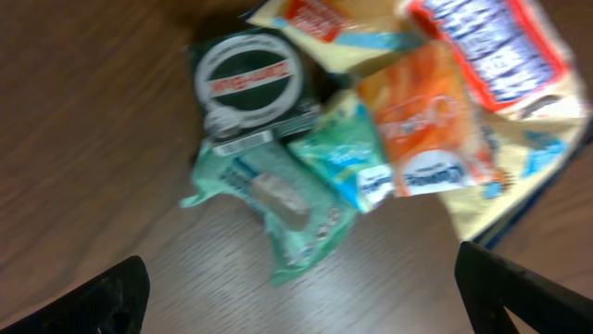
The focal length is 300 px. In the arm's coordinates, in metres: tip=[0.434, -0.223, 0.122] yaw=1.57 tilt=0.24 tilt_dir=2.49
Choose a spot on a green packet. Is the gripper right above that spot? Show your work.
Green packet: at (258, 174)
Spot straight below the gripper: (271, 188)
Gap right in the image ≈ -0.009 m
Gap up in the image ≈ 0.008 m
Image right, in the arm's axes = (cos(yaw), sin(yaw)) = (cos(1.57), sin(1.57)) = (0.001, 1.000)
Image up, in the arm's axes = (-sin(yaw), cos(yaw)) = (-1.000, 0.001)
Move = gap right × image right + gap up × image up = -0.009 × (0.001, 1.000) + 0.008 × (-1.000, 0.001) = (-0.008, -0.009) m
New position = tip + move = (0.434, -0.223) + (-0.008, -0.009) = (0.426, -0.232) m
Distance to move = √((-0.008)² + (-0.009)²) = 0.012 m
Lined up (within 0.02 m)? 0.012 < 0.02, so yes
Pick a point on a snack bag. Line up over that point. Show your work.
Snack bag: at (412, 94)
Spot straight below the gripper: (271, 188)
Gap right in the image ≈ 0.072 m
Gap up in the image ≈ 0.056 m
Image right, in the arm's axes = (cos(yaw), sin(yaw)) = (cos(1.57), sin(1.57)) = (0.001, 1.000)
Image up, in the arm's axes = (-sin(yaw), cos(yaw)) = (-1.000, 0.001)
Move = gap right × image right + gap up × image up = 0.072 × (0.001, 1.000) + 0.056 × (-1.000, 0.001) = (-0.056, 0.072) m
New position = tip + move = (0.434, -0.223) + (-0.056, 0.072) = (0.378, -0.151) m
Distance to move = √((-0.056)² + 0.072²) = 0.091 m
Lined up to begin with (within 0.02 m)? 0.091 ≥ 0.02, so no
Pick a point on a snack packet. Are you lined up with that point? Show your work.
Snack packet: at (252, 80)
Spot straight below the gripper: (271, 188)
Gap right in the image ≈ -0.010 m
Gap up in the image ≈ 0.063 m
Image right, in the arm's axes = (cos(yaw), sin(yaw)) = (cos(1.57), sin(1.57)) = (0.001, 1.000)
Image up, in the arm's axes = (-sin(yaw), cos(yaw)) = (-1.000, 0.001)
Move = gap right × image right + gap up × image up = -0.010 × (0.001, 1.000) + 0.063 × (-1.000, 0.001) = (-0.063, -0.010) m
New position = tip + move = (0.434, -0.223) + (-0.063, -0.010) = (0.371, -0.233) m
Distance to move = √((-0.063)² + (-0.010)²) = 0.064 m
Lined up (within 0.02 m)? 0.064 ≥ 0.02, so no
